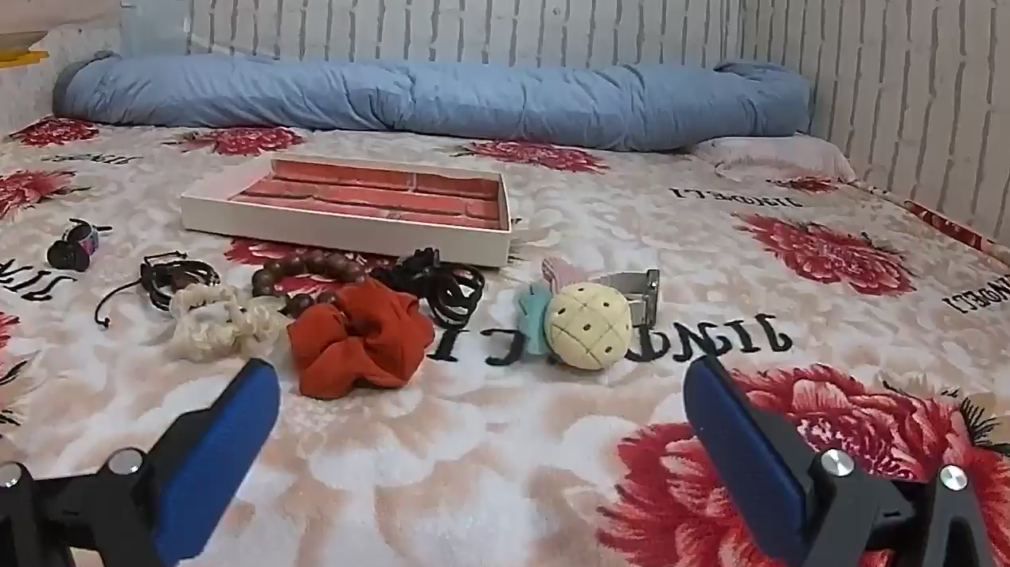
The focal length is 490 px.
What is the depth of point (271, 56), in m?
1.392
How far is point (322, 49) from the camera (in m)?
1.400
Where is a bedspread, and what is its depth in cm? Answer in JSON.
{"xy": [515, 538], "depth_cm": 16.5}
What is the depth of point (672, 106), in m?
1.044
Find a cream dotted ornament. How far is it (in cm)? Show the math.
Location: (586, 319)
Opposite edges: (544, 326), (631, 326)
Span in pixels = 631 - 544 = 87 px
True span ~ 5.5 cm
Depth = focal length * true span / span in pixels = 490 * 5.5 / 87 = 31.0 cm
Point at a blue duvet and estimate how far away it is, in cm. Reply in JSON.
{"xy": [617, 107], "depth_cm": 105.8}
